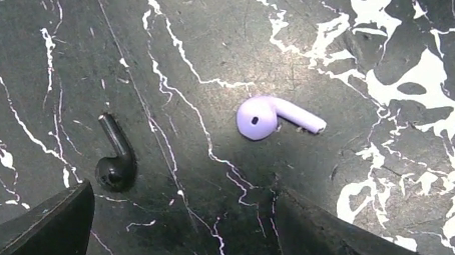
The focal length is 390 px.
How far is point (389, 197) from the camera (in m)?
0.148
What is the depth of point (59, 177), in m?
0.171
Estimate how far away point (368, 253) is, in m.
0.082
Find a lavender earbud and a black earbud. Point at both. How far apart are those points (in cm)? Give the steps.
Lavender earbud: pixel (270, 116), depth ≈ 14.6 cm
Black earbud: pixel (115, 160), depth ≈ 15.7 cm
Difference across the image ≈ 6.1 cm
Depth difference = 15.7 - 14.6 = 1.1 cm
Distance = √(difference across the image² + depth difference²) = √(6.1² + 1.1²) = 6.2 cm
